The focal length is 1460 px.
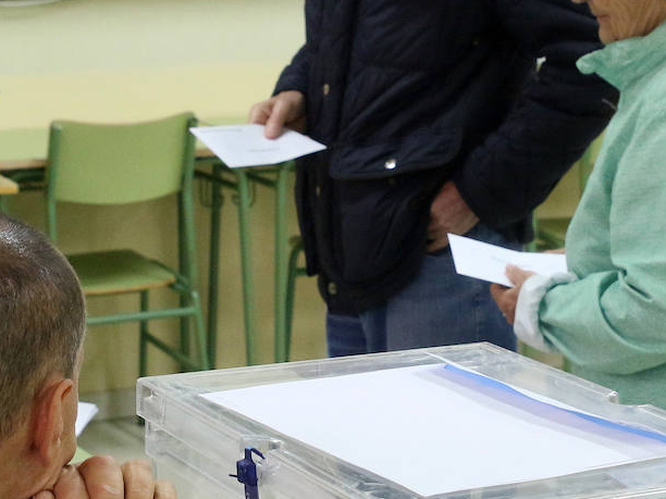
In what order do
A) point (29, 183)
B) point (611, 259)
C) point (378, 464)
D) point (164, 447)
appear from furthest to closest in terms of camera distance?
point (29, 183) → point (611, 259) → point (164, 447) → point (378, 464)

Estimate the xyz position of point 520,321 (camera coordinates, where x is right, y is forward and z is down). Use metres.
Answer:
(0.22, 1.79, 0.09)

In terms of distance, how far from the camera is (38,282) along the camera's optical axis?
0.91 metres

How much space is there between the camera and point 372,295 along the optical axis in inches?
93.1

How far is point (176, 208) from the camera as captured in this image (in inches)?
180

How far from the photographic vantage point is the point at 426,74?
232cm

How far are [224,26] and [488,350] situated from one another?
3.45 metres

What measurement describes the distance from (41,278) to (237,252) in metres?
3.75

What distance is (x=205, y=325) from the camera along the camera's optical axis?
15.2 ft

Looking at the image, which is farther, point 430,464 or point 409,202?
point 409,202

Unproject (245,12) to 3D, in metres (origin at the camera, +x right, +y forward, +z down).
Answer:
(-0.28, 4.69, -0.77)

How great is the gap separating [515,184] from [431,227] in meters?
0.15

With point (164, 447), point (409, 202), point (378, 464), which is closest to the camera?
point (378, 464)

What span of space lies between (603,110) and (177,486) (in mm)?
1320

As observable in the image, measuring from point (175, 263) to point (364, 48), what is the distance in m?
2.39

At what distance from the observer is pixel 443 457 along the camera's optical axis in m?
1.00

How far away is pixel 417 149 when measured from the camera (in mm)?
2314

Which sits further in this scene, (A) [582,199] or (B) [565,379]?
(A) [582,199]

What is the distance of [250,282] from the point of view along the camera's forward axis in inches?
171

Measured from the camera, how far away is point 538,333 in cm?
178

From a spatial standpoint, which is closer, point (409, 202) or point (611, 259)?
point (611, 259)

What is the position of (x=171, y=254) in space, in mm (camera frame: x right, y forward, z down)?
(-514, 4631, 18)

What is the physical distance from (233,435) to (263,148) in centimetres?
142
